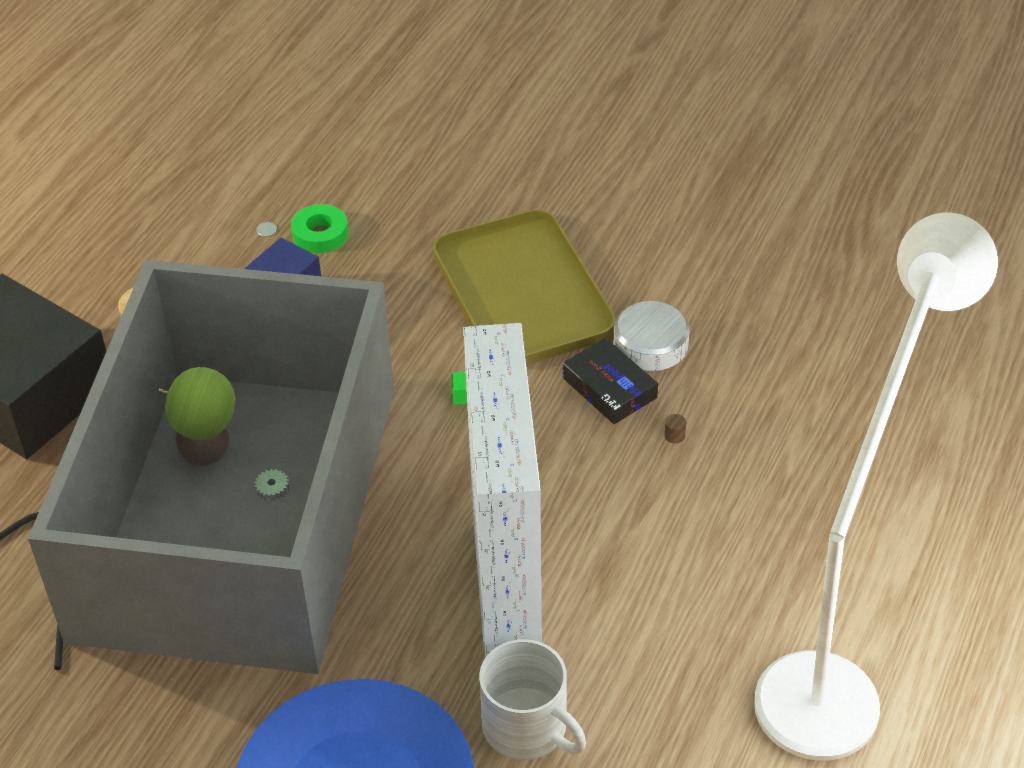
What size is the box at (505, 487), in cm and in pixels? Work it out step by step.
Real size ≈ 29.6 cm
Opposite edges: (496, 325), (514, 639)
Size in pixels = √((514 - 496)² + (639 - 325)²) = 315 px
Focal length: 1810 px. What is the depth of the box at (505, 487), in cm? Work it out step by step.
Distance = focal length · real size / size in pixels = 1810 · 29.6 / 315 = 170.1 cm
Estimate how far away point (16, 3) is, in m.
2.549
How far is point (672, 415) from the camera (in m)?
1.972
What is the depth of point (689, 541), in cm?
188.4
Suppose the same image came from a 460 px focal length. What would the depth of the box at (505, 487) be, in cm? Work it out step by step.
Distance = focal length · real size / size in pixels = 460 · 29.6 / 315 = 43.2 cm
